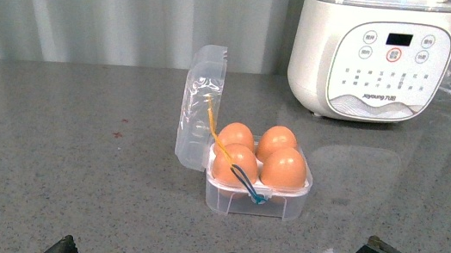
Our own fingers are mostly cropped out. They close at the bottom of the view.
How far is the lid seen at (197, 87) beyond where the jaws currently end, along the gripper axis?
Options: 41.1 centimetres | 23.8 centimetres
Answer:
23.8 centimetres
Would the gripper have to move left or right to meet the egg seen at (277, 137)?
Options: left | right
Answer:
right
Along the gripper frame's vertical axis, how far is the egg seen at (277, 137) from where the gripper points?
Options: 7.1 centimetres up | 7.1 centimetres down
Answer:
7.1 centimetres down
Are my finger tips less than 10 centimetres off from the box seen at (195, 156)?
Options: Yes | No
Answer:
No
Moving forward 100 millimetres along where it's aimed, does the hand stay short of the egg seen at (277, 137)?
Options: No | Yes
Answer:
Yes
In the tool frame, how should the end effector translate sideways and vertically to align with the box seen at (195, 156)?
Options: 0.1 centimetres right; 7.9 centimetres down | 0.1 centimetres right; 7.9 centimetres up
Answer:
0.1 centimetres right; 7.9 centimetres down
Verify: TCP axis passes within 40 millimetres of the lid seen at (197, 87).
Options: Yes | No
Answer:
Yes
